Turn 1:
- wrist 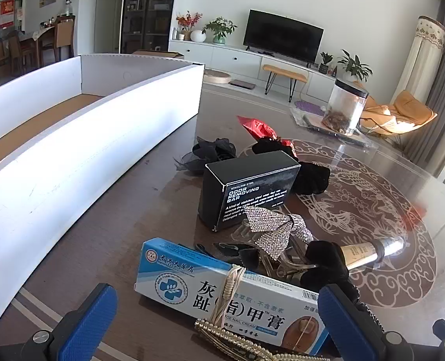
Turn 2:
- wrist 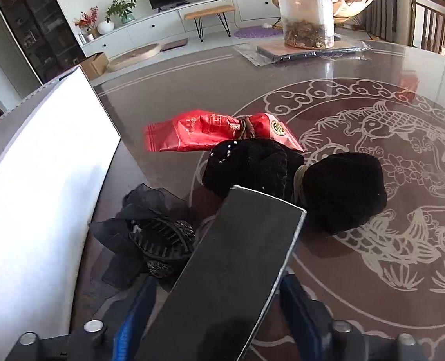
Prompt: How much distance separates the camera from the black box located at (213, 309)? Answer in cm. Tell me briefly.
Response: 7.5 cm.

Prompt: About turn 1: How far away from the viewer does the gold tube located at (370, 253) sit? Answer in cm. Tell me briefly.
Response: About 21.7 cm.

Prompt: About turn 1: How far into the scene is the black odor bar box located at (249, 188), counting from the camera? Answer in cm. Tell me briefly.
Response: 21.5 cm.

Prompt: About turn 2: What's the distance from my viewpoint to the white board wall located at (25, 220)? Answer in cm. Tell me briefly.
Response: About 11.5 cm.

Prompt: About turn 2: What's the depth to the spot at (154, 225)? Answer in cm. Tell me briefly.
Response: 14.3 cm from the camera.

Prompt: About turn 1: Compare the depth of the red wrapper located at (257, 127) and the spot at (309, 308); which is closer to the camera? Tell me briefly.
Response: The closer one is the spot at (309, 308).

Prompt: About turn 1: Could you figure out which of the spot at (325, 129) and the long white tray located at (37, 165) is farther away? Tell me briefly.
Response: That's the spot at (325, 129).

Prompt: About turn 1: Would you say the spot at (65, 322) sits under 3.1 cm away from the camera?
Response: no

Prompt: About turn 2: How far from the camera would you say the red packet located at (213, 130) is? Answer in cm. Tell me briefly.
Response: Looks like 16.7 cm.

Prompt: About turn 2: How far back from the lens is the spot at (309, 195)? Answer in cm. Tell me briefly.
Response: Somewhere near 12.8 cm.

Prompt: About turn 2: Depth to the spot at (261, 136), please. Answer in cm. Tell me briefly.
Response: The spot at (261, 136) sits about 17.9 cm away.

